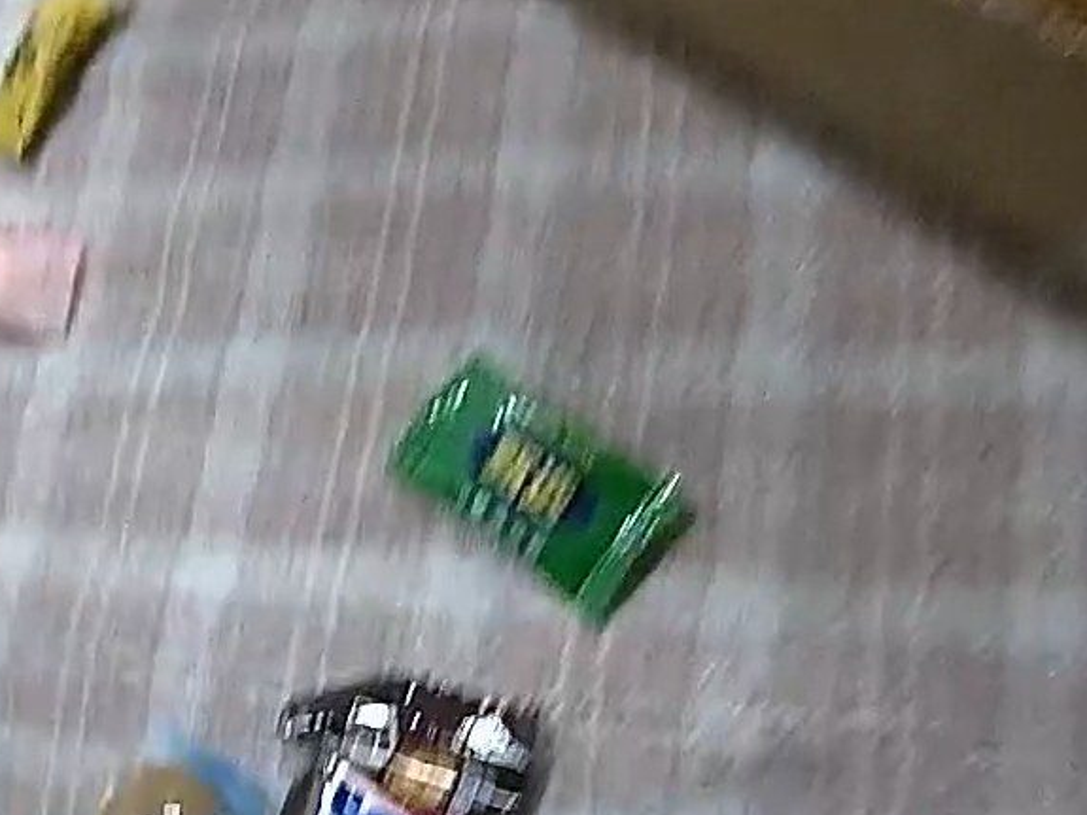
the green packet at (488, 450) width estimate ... 2.3 cm
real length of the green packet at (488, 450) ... 4.7 cm
